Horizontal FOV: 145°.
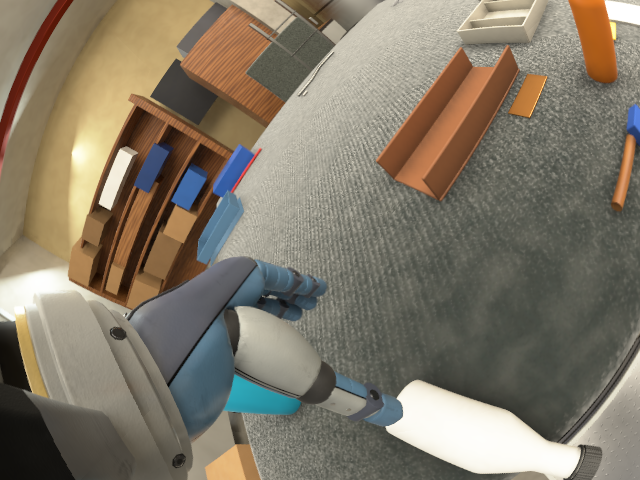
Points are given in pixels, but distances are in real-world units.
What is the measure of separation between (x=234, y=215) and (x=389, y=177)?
2.419 ft

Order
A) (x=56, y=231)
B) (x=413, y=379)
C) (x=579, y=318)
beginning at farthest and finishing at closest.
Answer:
1. (x=56, y=231)
2. (x=413, y=379)
3. (x=579, y=318)

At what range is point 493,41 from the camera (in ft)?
1.113

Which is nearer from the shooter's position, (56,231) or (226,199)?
(226,199)

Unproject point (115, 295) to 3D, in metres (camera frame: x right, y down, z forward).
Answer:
(-3.475, 0.943, 3.228)

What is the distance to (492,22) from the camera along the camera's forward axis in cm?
33.2

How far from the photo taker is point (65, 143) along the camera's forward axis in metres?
2.666

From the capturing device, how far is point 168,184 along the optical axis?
10.608ft

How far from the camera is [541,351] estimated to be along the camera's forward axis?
6.33 inches

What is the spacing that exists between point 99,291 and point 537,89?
16.356 ft

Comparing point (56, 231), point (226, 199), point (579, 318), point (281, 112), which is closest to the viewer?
point (579, 318)

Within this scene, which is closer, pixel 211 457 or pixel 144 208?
pixel 211 457

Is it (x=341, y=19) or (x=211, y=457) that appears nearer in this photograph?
(x=211, y=457)

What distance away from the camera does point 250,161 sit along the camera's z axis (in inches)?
51.09

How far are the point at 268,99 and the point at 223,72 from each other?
23.31 inches

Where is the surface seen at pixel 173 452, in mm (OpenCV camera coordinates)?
(-30, 43, 32)

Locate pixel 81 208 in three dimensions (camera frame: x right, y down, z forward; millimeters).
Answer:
(-4628, -611, 3313)

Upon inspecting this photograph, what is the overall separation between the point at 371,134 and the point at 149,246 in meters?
4.171

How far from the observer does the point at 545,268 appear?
0.623ft

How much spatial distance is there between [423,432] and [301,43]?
2553 millimetres

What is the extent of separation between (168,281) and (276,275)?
467.3 centimetres

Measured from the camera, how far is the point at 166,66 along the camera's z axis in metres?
2.977

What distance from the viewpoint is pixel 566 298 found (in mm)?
160
